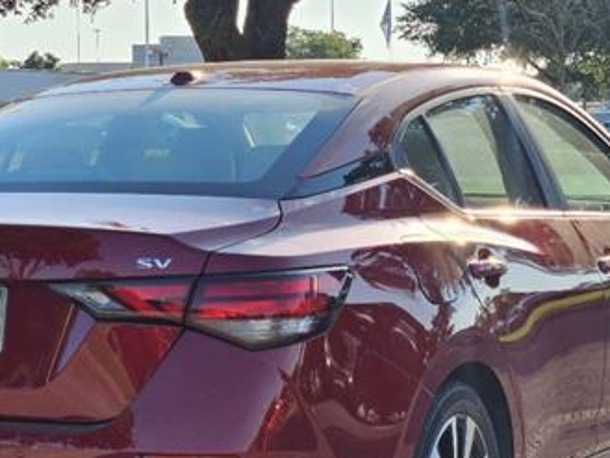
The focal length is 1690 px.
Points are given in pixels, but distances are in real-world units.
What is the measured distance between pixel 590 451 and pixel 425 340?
4.49 feet

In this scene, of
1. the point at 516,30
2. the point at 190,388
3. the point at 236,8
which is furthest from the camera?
the point at 516,30

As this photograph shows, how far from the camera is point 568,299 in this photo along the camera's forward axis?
5.32 meters

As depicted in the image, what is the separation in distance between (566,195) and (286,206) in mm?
1705

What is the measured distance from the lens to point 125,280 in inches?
158

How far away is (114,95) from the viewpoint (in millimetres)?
5290

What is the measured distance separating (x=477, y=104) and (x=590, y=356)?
89 cm

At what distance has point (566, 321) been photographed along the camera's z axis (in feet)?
17.4

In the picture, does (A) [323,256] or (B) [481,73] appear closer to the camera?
(A) [323,256]

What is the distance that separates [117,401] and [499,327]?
1.33m

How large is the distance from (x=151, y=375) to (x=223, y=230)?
408 millimetres

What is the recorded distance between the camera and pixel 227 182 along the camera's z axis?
448 cm

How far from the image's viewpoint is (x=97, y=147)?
486cm

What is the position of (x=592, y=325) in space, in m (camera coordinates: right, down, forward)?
(0.93, 0.31, 5.48)

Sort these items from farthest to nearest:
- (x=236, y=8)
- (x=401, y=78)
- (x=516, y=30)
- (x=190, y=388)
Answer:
(x=516, y=30) → (x=236, y=8) → (x=401, y=78) → (x=190, y=388)

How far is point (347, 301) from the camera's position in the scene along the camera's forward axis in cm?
419

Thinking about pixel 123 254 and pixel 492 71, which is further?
pixel 492 71

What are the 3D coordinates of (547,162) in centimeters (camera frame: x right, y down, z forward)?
(81, -22, 571)

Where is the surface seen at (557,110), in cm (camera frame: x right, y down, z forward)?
(89, -42, 605)

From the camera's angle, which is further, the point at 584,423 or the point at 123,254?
the point at 584,423

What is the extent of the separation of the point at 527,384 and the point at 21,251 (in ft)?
5.56

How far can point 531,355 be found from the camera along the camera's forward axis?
16.5 feet

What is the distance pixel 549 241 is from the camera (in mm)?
5358
